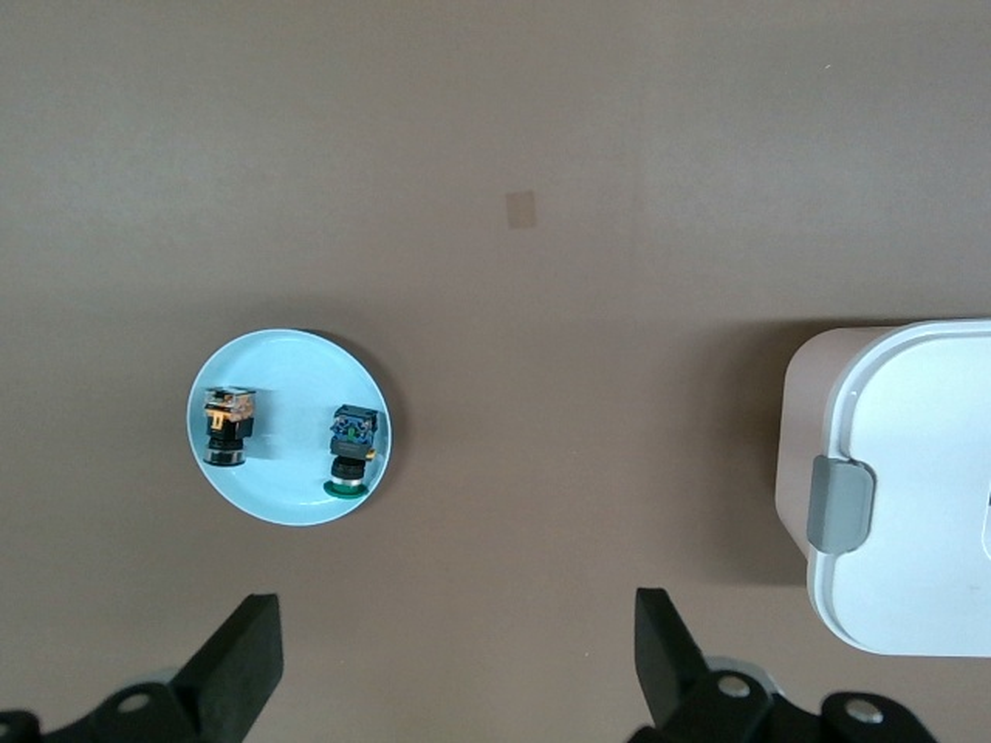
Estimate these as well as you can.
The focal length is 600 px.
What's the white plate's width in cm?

18

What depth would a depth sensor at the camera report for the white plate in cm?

53

